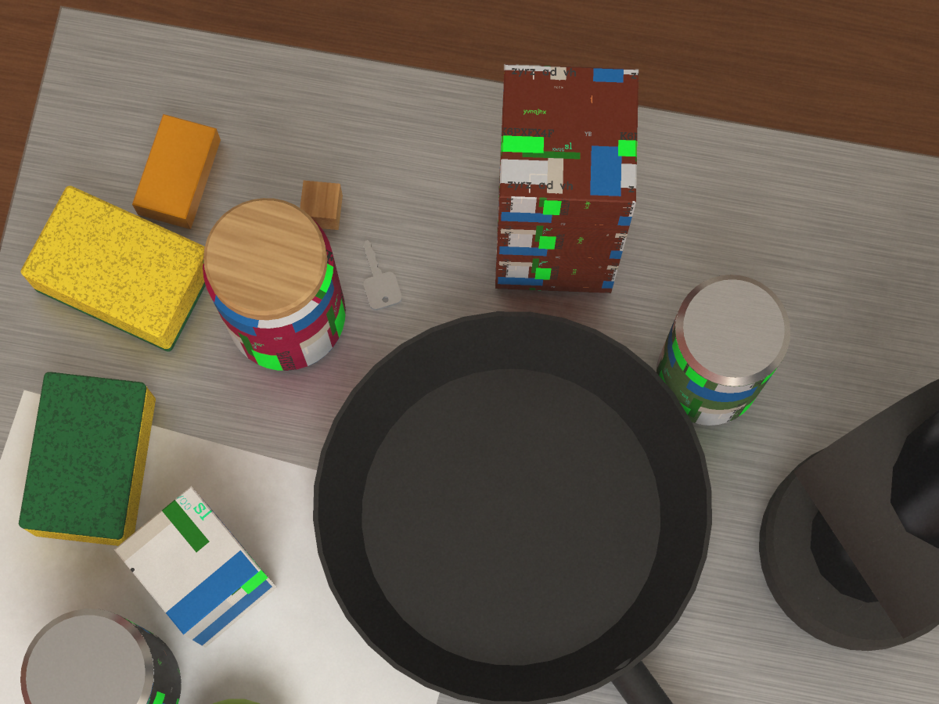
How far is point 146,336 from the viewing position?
1.166m

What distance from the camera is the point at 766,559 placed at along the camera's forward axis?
113.0cm

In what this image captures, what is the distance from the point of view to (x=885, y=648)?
113.6 cm

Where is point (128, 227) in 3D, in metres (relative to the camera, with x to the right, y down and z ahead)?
(-0.213, -0.078, 1.164)

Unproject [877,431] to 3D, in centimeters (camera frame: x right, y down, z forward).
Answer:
(20.9, 4.1, 95.6)

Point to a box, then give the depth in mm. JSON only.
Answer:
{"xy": [176, 171], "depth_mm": 1191}

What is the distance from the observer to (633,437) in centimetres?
116.9

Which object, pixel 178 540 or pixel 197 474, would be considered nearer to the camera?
pixel 178 540

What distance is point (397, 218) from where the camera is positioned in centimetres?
120.8

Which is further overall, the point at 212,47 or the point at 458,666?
the point at 212,47

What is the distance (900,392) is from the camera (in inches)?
46.48

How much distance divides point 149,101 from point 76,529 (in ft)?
0.963

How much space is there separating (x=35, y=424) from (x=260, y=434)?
13.9cm

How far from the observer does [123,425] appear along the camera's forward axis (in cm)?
113.4

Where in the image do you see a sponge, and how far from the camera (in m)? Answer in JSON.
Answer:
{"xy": [117, 268], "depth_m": 1.158}

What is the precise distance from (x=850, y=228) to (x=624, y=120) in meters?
0.246

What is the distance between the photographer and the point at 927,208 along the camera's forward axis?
3.967 ft

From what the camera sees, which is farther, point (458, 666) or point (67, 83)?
point (67, 83)

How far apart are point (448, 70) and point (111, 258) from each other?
41.13 inches
